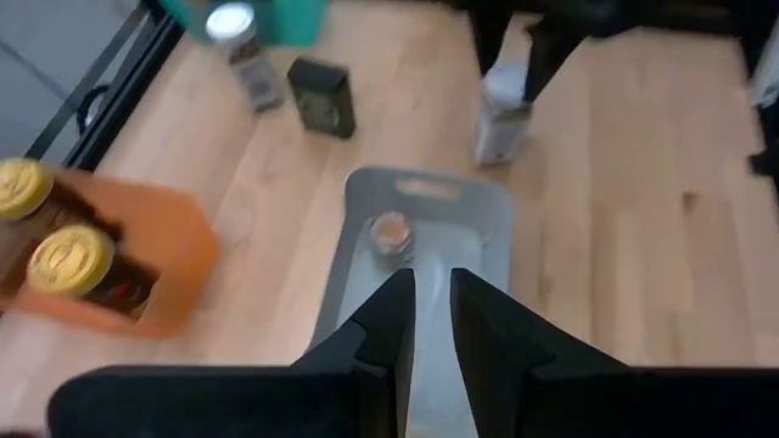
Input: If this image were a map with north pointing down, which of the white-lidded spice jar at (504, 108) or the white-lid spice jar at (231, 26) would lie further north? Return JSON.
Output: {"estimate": "the white-lidded spice jar"}
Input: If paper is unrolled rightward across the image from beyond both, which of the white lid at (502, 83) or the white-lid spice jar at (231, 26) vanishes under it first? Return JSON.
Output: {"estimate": "the white-lid spice jar"}
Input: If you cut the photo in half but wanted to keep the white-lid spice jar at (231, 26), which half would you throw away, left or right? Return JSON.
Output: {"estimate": "right"}
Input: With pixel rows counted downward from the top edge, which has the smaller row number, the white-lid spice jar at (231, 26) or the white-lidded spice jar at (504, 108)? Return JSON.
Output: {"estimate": "the white-lid spice jar"}
